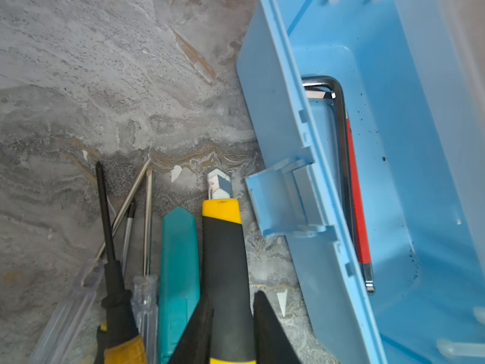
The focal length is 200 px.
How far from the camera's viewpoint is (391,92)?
0.21 metres

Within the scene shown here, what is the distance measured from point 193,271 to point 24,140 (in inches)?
5.49

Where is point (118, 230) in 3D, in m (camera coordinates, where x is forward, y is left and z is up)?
(0.138, 0.087, -0.032)

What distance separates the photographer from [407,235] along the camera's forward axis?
22.3 cm

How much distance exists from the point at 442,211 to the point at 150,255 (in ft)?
0.83

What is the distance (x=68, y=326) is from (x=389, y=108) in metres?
0.31

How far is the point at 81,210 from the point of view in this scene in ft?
0.44

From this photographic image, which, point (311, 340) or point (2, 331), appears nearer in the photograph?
point (2, 331)

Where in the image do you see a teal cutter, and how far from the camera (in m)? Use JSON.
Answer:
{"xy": [179, 268], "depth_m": 0.140}

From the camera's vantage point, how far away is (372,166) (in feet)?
0.72

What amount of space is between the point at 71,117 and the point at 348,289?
0.20m

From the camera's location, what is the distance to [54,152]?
0.435ft

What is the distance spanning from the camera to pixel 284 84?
0.12m

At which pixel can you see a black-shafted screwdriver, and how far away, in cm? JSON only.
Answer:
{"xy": [110, 252], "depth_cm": 12.4}

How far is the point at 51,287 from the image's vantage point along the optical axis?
0.12 meters

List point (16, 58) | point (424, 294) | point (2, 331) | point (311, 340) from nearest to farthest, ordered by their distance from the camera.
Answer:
point (2, 331) → point (16, 58) → point (311, 340) → point (424, 294)

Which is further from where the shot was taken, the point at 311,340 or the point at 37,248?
the point at 311,340

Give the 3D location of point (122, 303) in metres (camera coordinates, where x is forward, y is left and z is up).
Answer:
(0.114, 0.071, -0.067)

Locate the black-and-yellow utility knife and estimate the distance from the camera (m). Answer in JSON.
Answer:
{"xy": [224, 252], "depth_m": 0.147}

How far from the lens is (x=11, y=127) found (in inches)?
4.99
